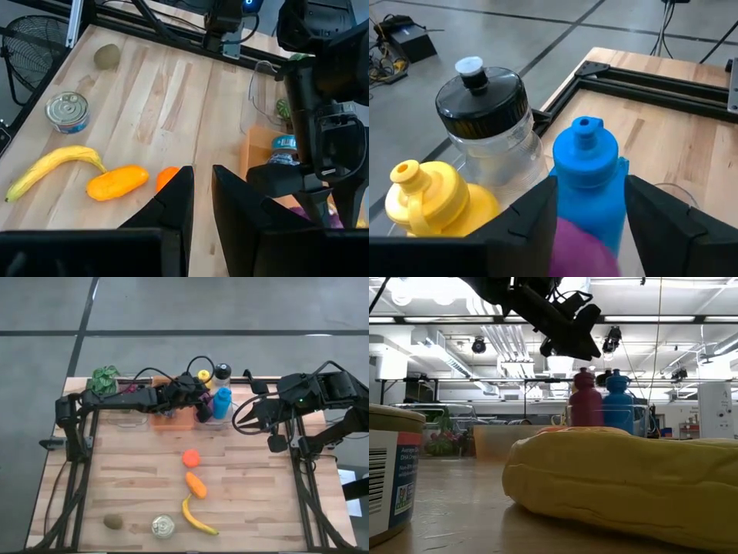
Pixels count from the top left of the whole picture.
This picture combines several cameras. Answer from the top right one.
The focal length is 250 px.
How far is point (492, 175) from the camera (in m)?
0.21
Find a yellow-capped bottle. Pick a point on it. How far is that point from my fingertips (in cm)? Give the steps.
Where the fingertips would meet: pixel (593, 184), depth: about 11.0 cm
Yellow-capped bottle: pixel (426, 200), depth: about 15.1 cm
Forward = object depth - fingertip depth = 15.1 - 11.0 = 4.1 cm
Right of the fingertips: about -9.8 cm
Down from the fingertips: about 1.7 cm
Total distance = sqrt(forward^2 + right^2 + down^2) = sqrt(4.1^2 + (-9.8)^2 + 1.7^2) = 10.8 cm
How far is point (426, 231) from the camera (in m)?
0.15
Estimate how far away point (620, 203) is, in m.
0.19
